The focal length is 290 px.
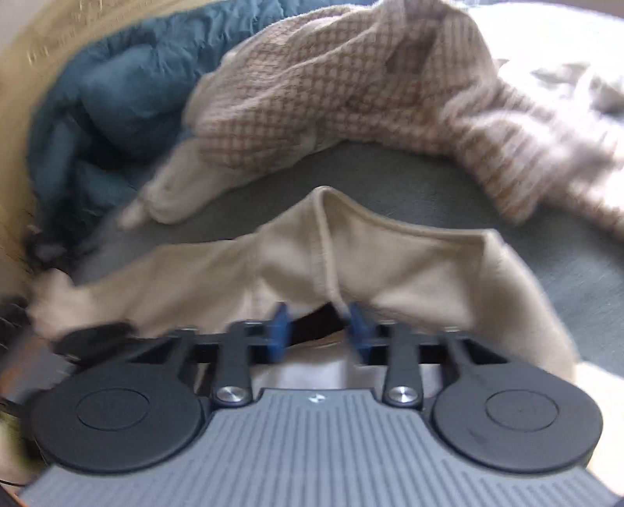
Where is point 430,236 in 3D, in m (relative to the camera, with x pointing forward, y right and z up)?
(0.143, 0.059, 0.002)

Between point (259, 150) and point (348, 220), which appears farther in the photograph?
point (259, 150)

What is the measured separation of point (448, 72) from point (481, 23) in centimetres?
48.5

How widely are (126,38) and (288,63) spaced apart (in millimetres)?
827

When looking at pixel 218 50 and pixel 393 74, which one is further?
pixel 218 50

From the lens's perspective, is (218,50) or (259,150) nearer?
(259,150)

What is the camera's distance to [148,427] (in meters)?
0.043

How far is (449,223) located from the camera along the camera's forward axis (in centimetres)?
17.0

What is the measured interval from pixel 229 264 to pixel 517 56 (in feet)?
1.504

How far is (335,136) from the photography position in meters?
0.288

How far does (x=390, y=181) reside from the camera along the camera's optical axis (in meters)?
0.223

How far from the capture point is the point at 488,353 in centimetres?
7.1

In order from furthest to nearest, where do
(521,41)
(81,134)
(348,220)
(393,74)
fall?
(81,134), (521,41), (393,74), (348,220)

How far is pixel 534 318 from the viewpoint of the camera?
86 millimetres

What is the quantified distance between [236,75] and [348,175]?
185 mm

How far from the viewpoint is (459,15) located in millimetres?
205

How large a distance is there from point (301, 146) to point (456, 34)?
8.05 inches

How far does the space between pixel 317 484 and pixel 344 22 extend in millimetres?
353

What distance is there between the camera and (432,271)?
0.441ft

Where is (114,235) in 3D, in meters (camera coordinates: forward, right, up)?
(0.439, -0.368, 0.008)

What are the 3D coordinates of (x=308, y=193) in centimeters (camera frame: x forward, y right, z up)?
(26.4, -0.7, 4.3)

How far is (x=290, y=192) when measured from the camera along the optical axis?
277 mm

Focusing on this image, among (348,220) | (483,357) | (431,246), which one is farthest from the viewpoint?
(348,220)
